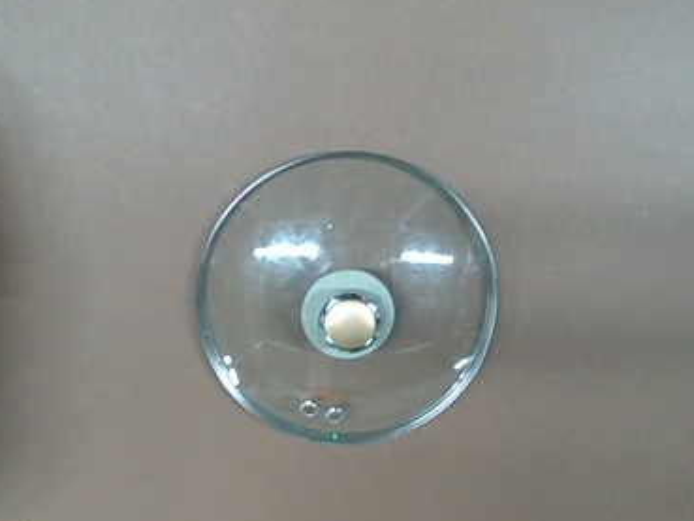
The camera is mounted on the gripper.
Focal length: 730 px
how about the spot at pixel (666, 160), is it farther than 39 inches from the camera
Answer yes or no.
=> No.
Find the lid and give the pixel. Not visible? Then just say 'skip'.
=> (345, 322)
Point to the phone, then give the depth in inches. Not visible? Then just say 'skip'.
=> skip
